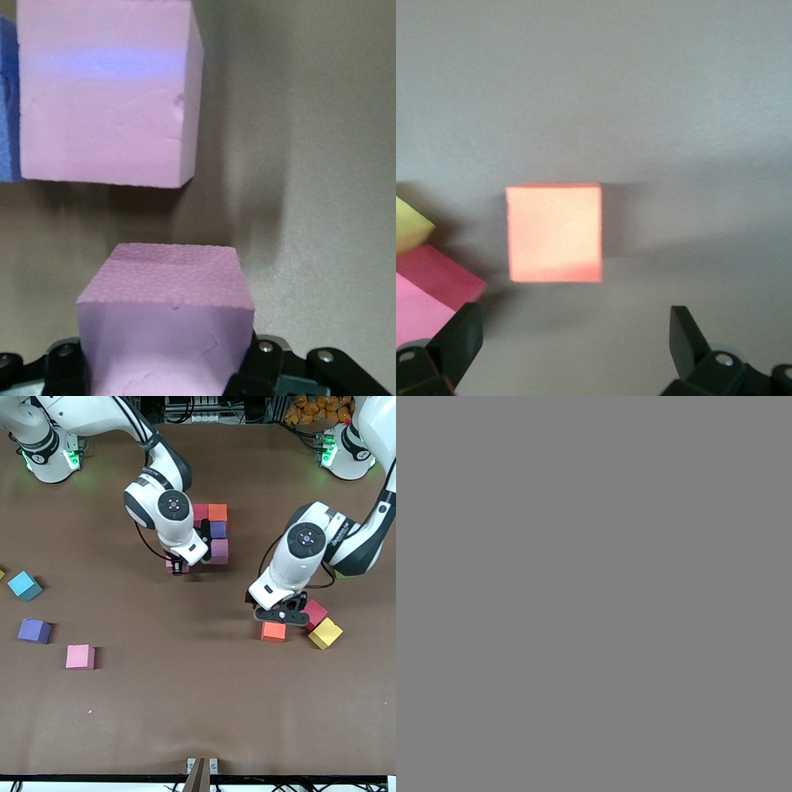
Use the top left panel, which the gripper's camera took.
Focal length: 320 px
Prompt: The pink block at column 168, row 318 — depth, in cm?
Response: 10.9cm

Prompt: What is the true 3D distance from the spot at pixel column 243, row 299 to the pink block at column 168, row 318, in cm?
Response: 2.8cm

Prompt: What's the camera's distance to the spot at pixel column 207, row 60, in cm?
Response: 16.0cm

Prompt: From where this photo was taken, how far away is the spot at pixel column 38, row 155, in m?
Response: 0.111m

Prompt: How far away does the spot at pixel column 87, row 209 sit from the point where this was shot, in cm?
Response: 17.8cm

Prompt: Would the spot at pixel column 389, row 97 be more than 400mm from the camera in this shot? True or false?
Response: false

